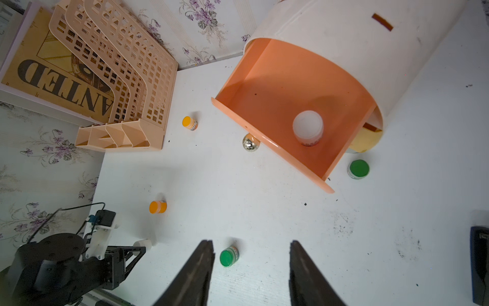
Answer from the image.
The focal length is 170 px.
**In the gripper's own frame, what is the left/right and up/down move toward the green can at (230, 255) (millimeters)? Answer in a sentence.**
37 mm to the left and 266 mm down should do it.

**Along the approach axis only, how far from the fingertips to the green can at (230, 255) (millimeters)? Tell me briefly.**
Around 176 mm to go.

